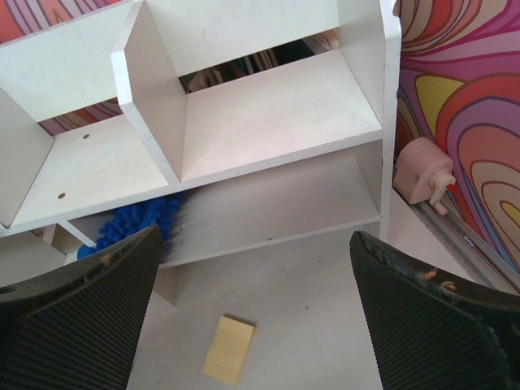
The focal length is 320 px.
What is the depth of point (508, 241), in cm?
42.9
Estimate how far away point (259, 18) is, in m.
0.32
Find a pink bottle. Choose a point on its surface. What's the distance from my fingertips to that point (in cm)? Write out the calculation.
Where the fingertips would meet: at (255, 236), depth: about 14.9 cm
Pink bottle: at (423, 178), depth: about 45.8 cm
Ahead = object depth - fingertip depth = 45.8 - 14.9 = 30.9 cm
Right of the fingertips: about 23.7 cm
Down from the fingertips: about -4.6 cm
Distance = sqrt(ahead^2 + right^2 + down^2) = sqrt(30.9^2 + 23.7^2 + (-4.6)^2) = 39.2 cm
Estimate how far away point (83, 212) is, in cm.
31.4
